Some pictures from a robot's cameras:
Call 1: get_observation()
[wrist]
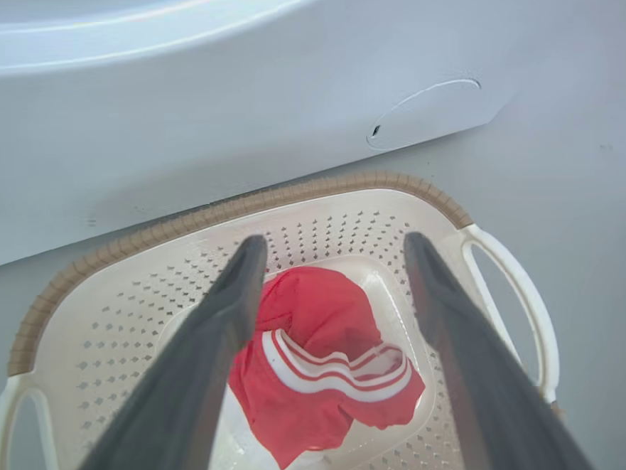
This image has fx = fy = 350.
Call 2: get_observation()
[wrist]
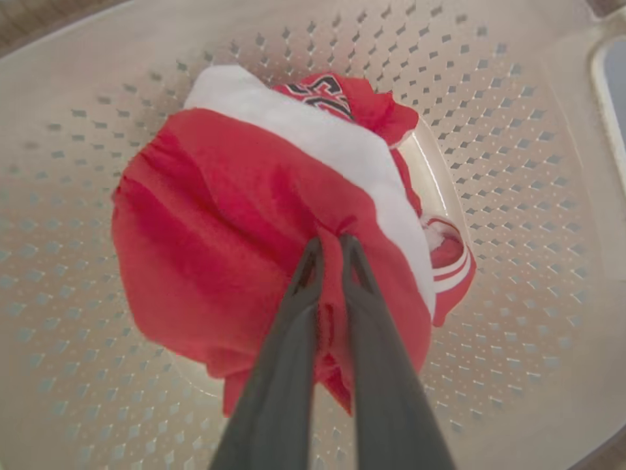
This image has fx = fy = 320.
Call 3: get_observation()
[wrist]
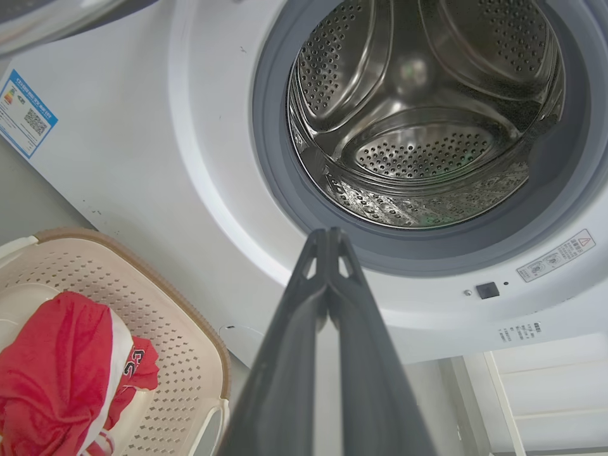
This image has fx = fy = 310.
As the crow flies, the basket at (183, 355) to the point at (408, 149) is 58.8 centimeters.
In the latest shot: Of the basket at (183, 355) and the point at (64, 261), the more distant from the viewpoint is the basket at (183, 355).
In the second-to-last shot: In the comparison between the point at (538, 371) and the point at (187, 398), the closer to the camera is the point at (538, 371).
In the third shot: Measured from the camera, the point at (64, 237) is 34.7 centimeters away.
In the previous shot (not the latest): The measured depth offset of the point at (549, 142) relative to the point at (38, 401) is 2.5 centimeters.
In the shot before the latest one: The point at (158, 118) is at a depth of 18.0 centimeters.
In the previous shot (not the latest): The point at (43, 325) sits 16.0 centimeters from the camera.
